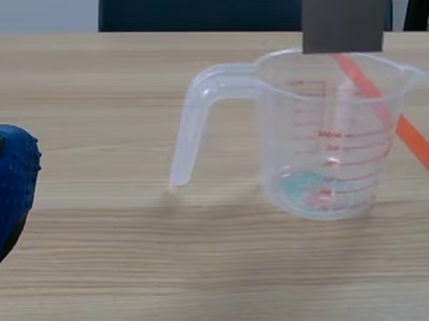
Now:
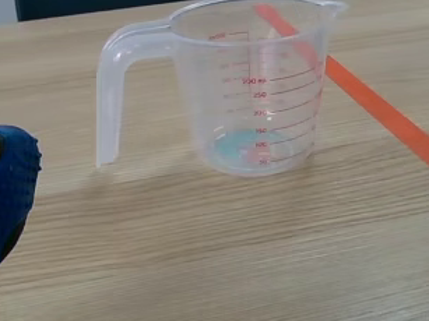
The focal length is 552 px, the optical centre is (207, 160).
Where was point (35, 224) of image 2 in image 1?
[106, 233]
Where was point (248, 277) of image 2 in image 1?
[300, 315]
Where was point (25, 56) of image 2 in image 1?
[107, 68]
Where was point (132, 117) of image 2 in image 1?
[203, 144]
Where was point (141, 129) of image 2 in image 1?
[211, 156]
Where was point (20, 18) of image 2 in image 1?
[101, 28]
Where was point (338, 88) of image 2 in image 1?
[402, 142]
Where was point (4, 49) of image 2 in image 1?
[88, 58]
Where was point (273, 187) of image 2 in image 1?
[330, 232]
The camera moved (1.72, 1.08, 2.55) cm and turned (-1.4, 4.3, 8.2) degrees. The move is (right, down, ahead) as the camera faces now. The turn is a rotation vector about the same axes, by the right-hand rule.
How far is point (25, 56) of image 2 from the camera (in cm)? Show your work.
In image 1: (107, 68)
Lens distortion: small
Without the rotation = (107, 68) rotated by (1.4, -4.3, -8.2) degrees = (50, 71)
Parallax in x = 50 − 25 = 25 px
Pixels from centre = 50 − 207 = -157 px
Depth = (focal length × move right − pixels from centre × move ahead) / parallax = (552 × 1.72 − (-157) × 2.55) / 25 = (949.44 − (-400.35)) / 25 = 1349.79 / 25 = 54.0 cm
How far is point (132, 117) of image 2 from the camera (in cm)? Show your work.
In image 1: (203, 144)
Lens distortion: small
Without the rotation = (203, 144) rotated by (1.4, -4.3, -8.2) degrees = (158, 134)
Parallax in x = 158 − 132 = 26 px
Pixels from centre = 158 − 207 = -49 px
Depth = (focal length × move right − pixels from centre × move ahead) / parallax = (552 × 1.72 − (-49) × 2.55) / 26 = (949.44 − (-124.95)) / 26 = 1074.39 / 26 = 41.3 cm
